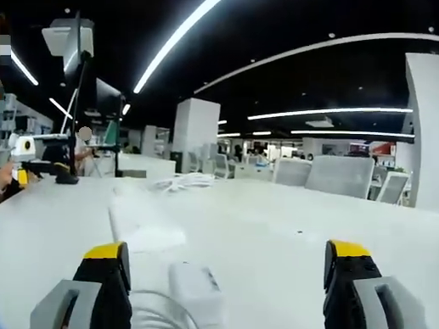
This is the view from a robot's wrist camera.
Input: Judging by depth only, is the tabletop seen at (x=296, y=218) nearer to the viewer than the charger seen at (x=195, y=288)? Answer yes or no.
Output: no
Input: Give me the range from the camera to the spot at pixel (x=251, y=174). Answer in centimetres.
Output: 290.4
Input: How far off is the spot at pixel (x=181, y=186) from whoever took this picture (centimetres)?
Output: 61.1
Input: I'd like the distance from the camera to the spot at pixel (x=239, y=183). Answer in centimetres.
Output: 91.4
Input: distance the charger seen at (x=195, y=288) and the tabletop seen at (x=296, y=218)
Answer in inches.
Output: 13.5
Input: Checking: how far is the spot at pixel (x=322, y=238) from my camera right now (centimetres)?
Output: 26.3
